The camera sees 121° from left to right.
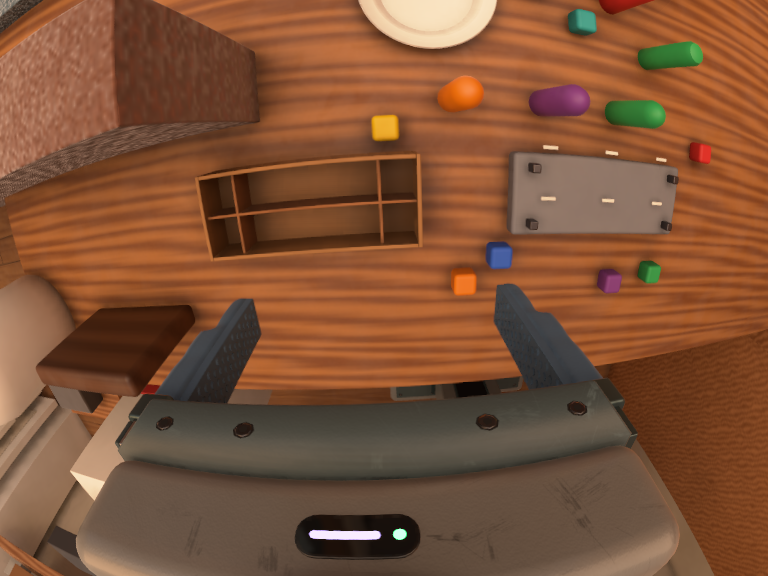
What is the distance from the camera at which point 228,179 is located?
359 mm

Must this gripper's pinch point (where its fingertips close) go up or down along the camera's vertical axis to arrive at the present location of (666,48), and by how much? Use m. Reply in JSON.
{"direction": "up", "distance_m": 0.269}

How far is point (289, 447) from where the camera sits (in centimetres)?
6.4

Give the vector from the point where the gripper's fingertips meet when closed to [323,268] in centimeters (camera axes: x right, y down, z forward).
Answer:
(-6.5, -3.3, 24.6)

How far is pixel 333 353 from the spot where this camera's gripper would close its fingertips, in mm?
310

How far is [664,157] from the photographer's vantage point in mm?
347

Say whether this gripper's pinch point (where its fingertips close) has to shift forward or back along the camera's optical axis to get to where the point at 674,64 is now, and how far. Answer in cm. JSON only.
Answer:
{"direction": "forward", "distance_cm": 8.3}

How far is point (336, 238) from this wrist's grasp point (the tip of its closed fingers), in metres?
0.23

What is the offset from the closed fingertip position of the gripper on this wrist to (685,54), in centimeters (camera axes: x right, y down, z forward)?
(31.0, -24.7, 5.7)

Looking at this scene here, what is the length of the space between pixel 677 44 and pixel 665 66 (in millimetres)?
37

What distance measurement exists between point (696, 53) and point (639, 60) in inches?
3.58

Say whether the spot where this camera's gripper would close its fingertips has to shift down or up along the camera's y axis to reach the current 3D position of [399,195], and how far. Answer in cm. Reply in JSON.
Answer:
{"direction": "up", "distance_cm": 10.3}

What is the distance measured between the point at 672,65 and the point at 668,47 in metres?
0.02

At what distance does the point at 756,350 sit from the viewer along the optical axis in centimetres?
59.4

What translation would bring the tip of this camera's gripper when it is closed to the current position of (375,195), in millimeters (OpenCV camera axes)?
(-5, -105, 198)

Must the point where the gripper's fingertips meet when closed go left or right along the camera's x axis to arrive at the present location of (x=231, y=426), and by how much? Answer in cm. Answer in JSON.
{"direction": "left", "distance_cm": 2.9}

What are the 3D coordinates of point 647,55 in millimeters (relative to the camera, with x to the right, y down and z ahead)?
(304, -268, 278)

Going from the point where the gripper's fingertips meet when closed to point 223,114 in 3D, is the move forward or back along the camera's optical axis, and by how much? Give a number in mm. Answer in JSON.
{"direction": "forward", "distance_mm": 85}

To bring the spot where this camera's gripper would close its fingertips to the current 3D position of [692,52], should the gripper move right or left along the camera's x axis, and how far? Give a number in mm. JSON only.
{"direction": "right", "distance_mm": 314}

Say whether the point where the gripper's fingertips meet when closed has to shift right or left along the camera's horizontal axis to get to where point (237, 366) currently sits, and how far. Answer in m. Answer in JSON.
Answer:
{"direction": "left", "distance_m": 0.054}
